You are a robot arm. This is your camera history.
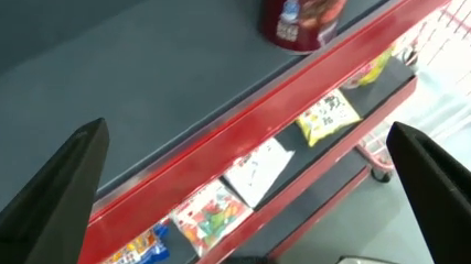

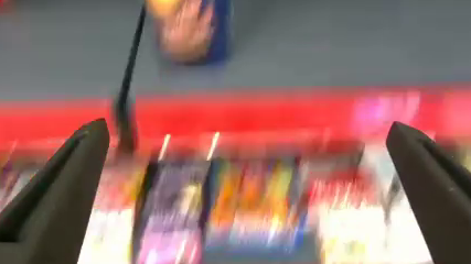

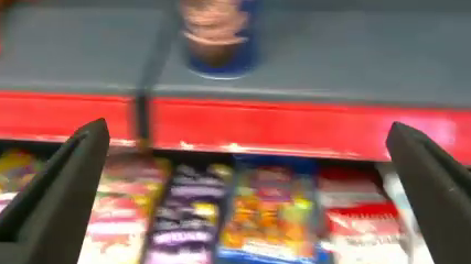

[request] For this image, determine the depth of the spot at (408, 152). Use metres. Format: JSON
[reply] {"result_m": 0.113}
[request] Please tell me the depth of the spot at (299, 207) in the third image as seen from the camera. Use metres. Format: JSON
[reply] {"result_m": 0.645}
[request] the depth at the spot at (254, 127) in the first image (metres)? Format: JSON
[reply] {"result_m": 0.286}
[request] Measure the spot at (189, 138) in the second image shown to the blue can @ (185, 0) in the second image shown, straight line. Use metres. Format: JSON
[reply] {"result_m": 0.105}
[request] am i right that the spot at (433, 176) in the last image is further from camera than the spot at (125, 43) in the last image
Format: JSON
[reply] {"result": false}
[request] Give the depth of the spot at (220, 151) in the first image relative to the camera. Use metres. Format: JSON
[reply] {"result_m": 0.274}
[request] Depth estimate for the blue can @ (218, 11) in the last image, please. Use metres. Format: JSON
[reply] {"result_m": 0.253}
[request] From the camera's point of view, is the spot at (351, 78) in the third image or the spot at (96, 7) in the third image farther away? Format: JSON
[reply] {"result": "spot at (96, 7) in the third image"}
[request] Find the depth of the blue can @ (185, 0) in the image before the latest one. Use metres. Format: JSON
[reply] {"result_m": 0.251}
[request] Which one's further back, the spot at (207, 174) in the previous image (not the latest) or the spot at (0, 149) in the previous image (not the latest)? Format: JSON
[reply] {"result": "spot at (207, 174) in the previous image (not the latest)"}
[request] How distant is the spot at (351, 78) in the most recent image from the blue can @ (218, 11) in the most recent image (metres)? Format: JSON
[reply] {"result_m": 0.117}
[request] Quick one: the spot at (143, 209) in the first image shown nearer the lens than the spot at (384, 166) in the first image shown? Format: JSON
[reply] {"result": true}
